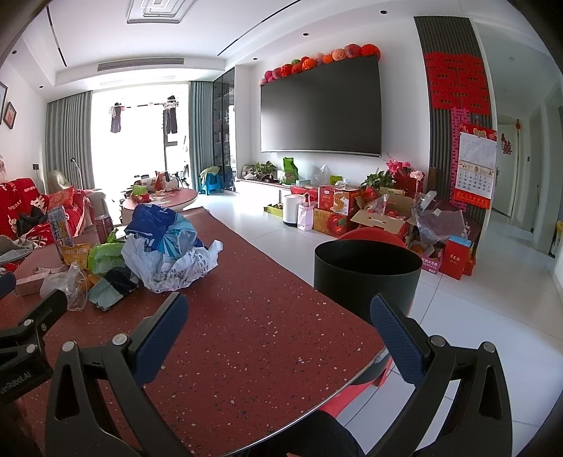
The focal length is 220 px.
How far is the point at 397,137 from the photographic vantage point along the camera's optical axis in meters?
1.59

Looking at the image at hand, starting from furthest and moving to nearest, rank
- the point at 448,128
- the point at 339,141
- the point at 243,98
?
1. the point at 243,98
2. the point at 339,141
3. the point at 448,128

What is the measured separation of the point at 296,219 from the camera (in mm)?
2058

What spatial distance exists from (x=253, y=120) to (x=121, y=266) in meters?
3.34

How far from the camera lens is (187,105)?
324.6 cm

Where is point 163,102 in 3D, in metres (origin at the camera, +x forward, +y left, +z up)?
(3.526, 2.423, 2.739)

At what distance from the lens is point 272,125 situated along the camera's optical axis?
2.67 meters

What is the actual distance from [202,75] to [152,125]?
5.105ft

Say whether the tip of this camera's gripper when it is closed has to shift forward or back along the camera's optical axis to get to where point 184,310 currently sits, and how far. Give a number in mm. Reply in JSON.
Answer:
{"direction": "back", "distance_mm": 32}

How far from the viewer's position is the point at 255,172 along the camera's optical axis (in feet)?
10.27

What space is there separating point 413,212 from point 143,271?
5.539ft

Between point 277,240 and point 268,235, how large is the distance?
0.13 m

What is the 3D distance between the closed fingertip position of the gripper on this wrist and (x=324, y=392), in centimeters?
12.5

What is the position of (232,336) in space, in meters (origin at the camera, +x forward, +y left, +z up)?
(0.227, 0.053, -0.121)

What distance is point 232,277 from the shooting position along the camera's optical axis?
34.6 centimetres

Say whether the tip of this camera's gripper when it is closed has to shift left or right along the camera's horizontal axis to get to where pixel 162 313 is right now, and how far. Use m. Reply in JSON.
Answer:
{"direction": "left", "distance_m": 0.051}

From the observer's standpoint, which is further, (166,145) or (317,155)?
(166,145)

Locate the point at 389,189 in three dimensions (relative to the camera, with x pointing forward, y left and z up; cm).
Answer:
(156.5, -89.8, 34.5)

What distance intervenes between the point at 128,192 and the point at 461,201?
309.5 cm

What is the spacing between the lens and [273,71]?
2316 mm

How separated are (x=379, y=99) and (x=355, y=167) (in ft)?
2.47

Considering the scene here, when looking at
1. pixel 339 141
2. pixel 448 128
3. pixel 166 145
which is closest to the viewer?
pixel 448 128

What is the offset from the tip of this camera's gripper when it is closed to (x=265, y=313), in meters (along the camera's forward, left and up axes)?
(0.136, 0.017, -0.067)

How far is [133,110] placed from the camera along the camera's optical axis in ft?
10.40

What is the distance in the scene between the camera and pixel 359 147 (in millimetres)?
1830

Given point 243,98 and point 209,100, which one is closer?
point 243,98

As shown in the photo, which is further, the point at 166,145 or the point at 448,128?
the point at 166,145
